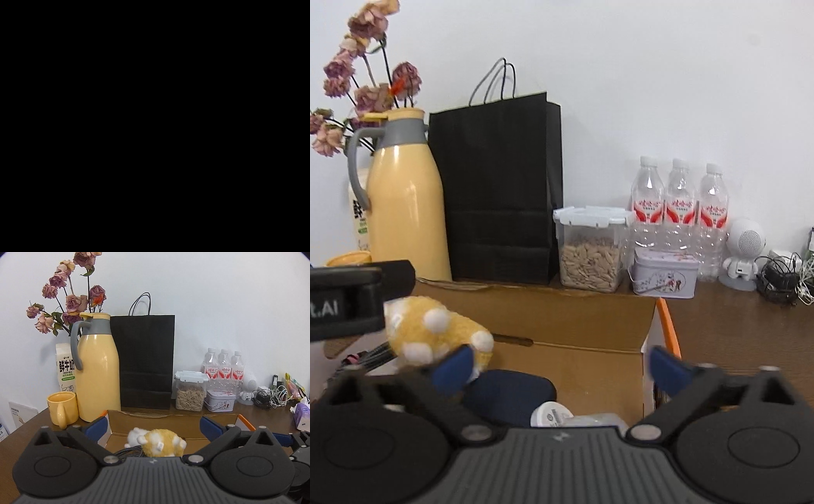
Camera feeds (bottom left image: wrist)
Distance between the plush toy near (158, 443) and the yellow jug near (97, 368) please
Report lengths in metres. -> 0.258 meters
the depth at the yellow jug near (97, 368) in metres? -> 0.358 meters
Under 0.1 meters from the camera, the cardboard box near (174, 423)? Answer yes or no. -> no
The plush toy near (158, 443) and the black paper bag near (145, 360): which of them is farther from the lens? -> the black paper bag
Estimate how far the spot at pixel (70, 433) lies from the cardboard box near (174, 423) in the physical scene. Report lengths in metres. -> 0.272 meters
